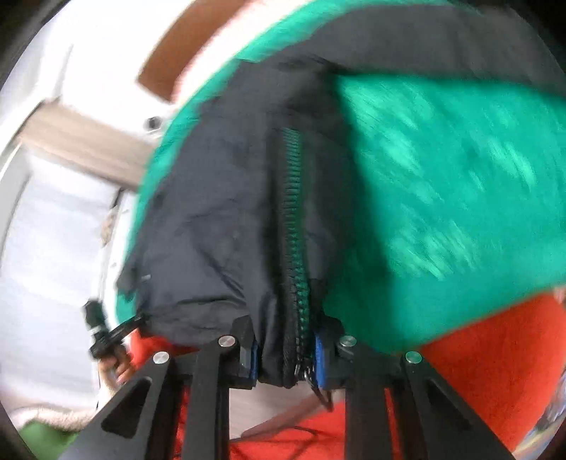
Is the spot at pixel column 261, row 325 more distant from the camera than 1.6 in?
yes

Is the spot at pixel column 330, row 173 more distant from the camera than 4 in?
yes

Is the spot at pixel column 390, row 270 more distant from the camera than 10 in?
no

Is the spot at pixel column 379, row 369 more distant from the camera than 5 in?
no

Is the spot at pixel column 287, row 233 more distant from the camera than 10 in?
no

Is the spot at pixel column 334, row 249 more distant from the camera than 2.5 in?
yes

